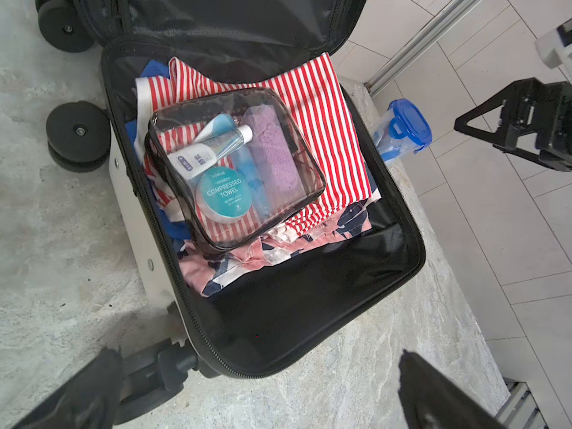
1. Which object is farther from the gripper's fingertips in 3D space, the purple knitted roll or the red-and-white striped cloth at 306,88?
The red-and-white striped cloth
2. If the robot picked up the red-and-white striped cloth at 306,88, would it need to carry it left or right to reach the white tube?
Left
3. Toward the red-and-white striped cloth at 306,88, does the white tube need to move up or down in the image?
Up
